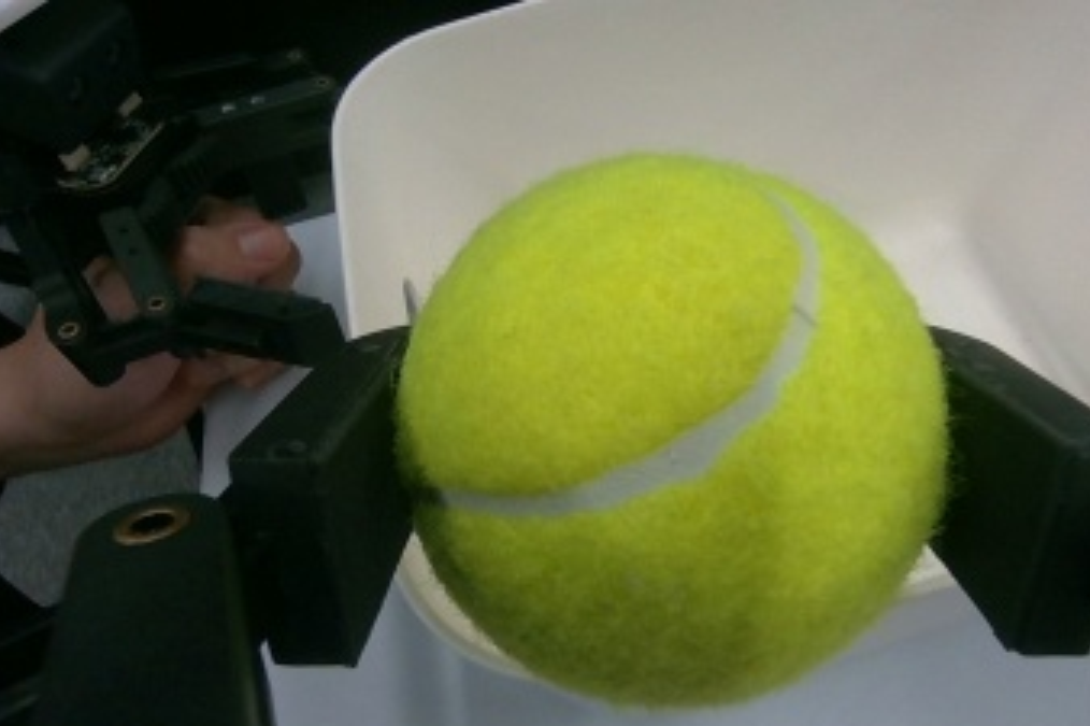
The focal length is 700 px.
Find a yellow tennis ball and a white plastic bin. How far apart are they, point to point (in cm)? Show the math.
Yellow tennis ball: at (675, 424), depth ~ 6.8 cm
White plastic bin: at (1052, 179), depth ~ 27.7 cm
Gap in the image plane ~ 19.3 cm
Depth gap = 27.7 - 6.8 = 20.9 cm
Total distance = sqrt(gap in the image plane**2 + depth gap**2) = sqrt(19.3**2 + 20.9**2) = 28.4 cm
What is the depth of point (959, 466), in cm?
8.8
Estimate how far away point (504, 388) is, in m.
0.073
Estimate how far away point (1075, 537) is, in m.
0.073
